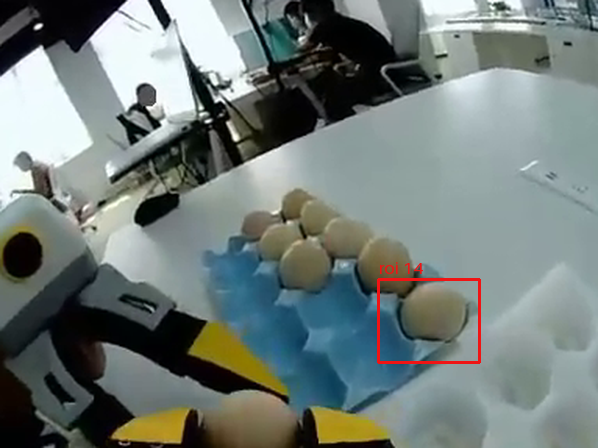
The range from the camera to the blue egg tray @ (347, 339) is 200 mm.
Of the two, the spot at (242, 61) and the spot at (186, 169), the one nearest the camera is the spot at (186, 169).
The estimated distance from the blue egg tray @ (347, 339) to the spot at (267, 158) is 524 mm.
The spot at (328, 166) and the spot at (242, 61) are 4222 mm apart.
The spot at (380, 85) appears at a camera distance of 2011 mm.
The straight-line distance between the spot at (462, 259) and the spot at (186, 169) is 2410 mm.
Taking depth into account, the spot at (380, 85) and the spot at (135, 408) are 2197 mm apart.
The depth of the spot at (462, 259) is 270 mm.
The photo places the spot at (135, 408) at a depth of 232 mm.
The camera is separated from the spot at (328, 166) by 532 mm.
